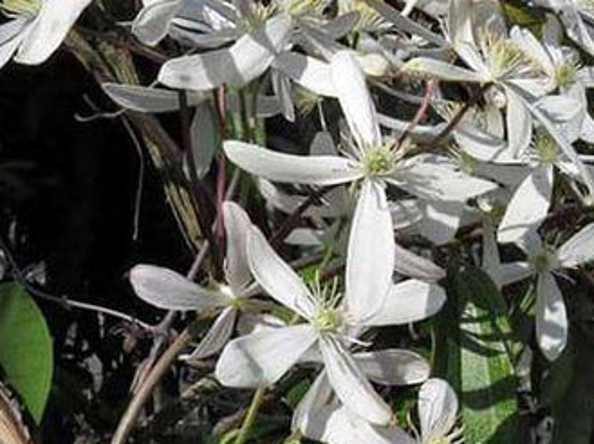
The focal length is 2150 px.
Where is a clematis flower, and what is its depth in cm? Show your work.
Pixel: (365, 174)
Opposite edges: (333, 58), (394, 257)
Size in the image = √((394 - 333)² + (257 - 58)²) = 208 px
True size ≈ 5.0 cm
Distance from the camera = focal length × true size / size in the image = 2150 × 5.0 / 208 = 51.7 cm
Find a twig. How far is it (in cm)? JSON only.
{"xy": [132, 416], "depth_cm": 55.0}
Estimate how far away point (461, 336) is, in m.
0.56
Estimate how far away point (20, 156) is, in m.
0.80
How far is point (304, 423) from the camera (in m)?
0.53
